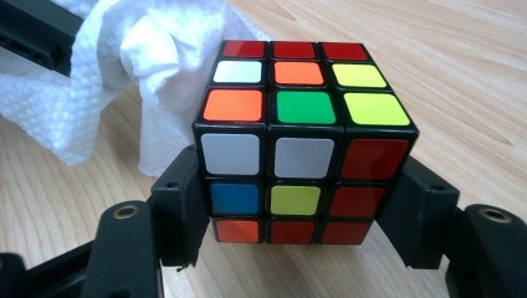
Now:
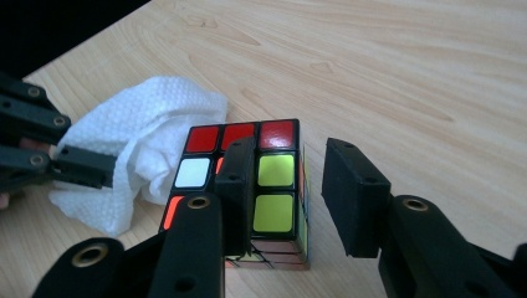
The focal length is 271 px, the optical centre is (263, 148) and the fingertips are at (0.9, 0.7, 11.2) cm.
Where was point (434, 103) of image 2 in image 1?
[489, 121]
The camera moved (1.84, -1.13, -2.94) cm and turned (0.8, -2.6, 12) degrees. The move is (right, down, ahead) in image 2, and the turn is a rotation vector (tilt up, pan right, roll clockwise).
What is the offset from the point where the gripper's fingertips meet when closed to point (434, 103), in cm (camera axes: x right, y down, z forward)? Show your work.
In image 1: (489, 121)
Lens distortion: small
Corrected for the turn = (489, 121) rotated by (-0.8, 2.6, -12) degrees = (499, 74)
Parallax in x = 499 − 434 = 65 px
Pixels from centre = 499 − 263 = 236 px
Depth = (focal length × move right − pixels from centre × move ahead) ÷ parallax = (271 × 1.84 − 236 × (-2.94)) ÷ 65 = (498.64 − (-693.84)) ÷ 65 = 1192.48 ÷ 65 = 18.3 cm
Right of the camera ≈ 11.7 cm
Down from the camera ≈ -3.1 cm
From the fingertips = (right, down, depth) − fingertips = (11.7, -3.1, 18.3) − (0.9, 0.7, 11.2) = (10.8, -3.8, 7.1) cm
Would closing now pinch that exact spot? no
